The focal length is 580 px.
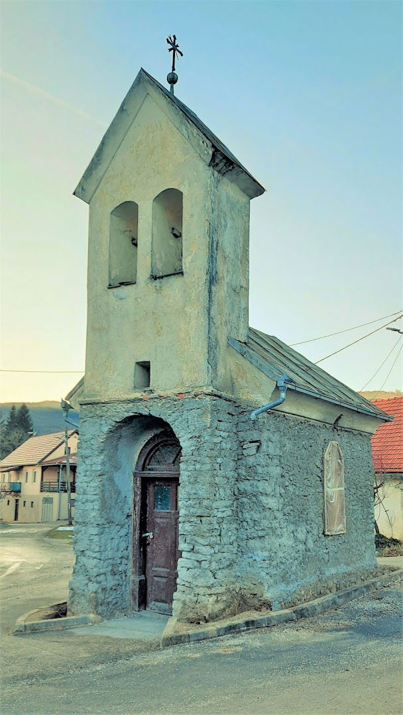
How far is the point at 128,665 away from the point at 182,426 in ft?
11.1

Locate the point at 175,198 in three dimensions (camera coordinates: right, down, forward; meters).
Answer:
(-0.45, -2.81, 10.25)

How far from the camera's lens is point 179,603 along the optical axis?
328 inches

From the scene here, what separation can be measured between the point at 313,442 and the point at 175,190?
16.7 ft

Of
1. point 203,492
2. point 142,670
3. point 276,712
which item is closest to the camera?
point 276,712

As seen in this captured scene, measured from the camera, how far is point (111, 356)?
10117 mm

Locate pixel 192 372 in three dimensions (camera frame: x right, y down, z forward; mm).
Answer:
(-140, 233, 9062)

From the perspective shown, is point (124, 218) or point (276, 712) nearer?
point (276, 712)

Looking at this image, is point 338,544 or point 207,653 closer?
point 207,653

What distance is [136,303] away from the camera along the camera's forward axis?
992cm

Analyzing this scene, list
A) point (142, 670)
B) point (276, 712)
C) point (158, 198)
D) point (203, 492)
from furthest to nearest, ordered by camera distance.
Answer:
point (158, 198)
point (203, 492)
point (142, 670)
point (276, 712)

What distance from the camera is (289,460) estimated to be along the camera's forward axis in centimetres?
971

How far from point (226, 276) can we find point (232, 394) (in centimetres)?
198

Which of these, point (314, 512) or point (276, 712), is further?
point (314, 512)

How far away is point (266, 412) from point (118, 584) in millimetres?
3897

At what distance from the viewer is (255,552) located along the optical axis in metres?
8.80

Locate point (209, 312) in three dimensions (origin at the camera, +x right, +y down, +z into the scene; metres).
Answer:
(0.12, -0.70, 9.10)

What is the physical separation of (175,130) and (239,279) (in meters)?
2.75

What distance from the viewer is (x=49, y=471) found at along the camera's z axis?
46.0 metres

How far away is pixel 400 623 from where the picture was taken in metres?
8.88

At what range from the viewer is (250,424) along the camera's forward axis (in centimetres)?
920

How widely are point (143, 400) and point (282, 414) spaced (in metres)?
2.30

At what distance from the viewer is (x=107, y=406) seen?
9938 millimetres
